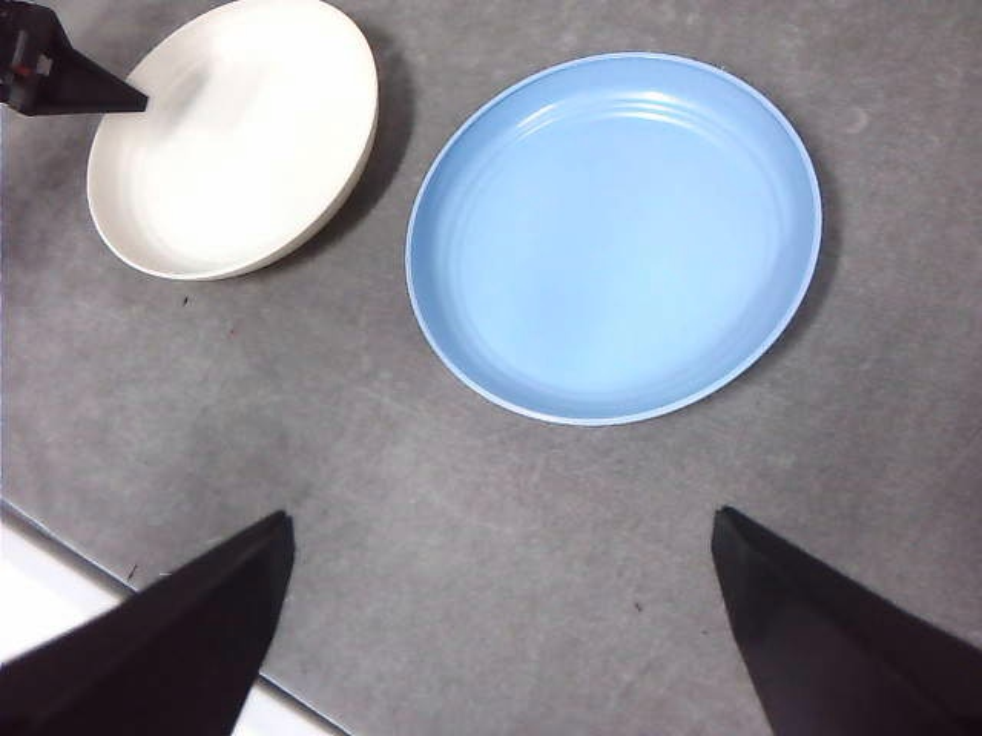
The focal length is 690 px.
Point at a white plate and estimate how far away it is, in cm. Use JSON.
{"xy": [247, 149], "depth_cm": 44.0}
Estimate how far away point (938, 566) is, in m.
0.277
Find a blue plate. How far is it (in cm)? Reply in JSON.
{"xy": [611, 246], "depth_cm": 35.8}
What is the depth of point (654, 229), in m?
0.354
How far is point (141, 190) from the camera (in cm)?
44.4
